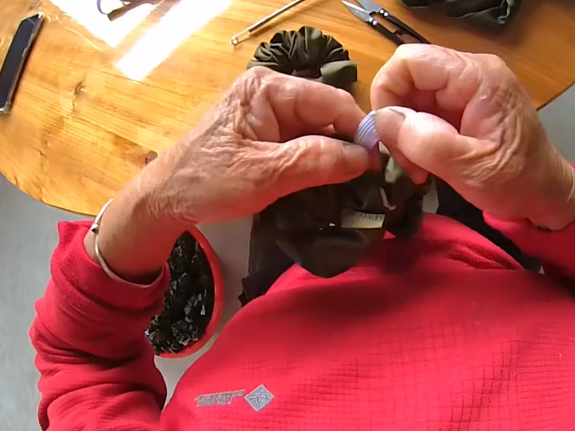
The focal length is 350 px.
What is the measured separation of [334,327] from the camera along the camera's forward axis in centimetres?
20.1

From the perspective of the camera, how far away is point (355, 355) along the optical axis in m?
0.18

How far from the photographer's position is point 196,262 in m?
0.93

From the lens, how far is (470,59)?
0.12 metres

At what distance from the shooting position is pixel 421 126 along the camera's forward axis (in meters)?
0.13

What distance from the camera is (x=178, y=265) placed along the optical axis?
923mm

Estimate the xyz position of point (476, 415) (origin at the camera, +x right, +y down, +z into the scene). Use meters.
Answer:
(0.087, 0.097, 0.128)

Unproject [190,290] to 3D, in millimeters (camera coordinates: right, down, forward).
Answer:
(-265, 203, 910)

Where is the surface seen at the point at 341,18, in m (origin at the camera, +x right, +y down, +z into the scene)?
(0.047, -0.186, 0.289)

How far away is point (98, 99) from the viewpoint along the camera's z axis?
349 millimetres

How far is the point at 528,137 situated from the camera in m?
0.12

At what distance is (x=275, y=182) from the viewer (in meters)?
0.15
